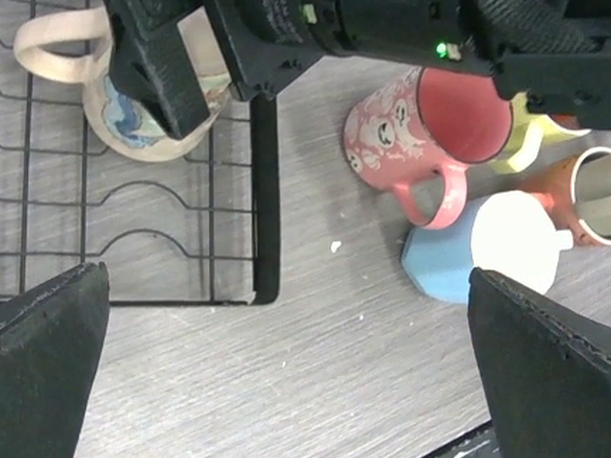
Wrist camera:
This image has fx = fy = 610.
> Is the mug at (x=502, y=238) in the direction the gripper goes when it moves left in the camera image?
No.
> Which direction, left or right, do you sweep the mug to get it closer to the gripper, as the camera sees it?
Left.
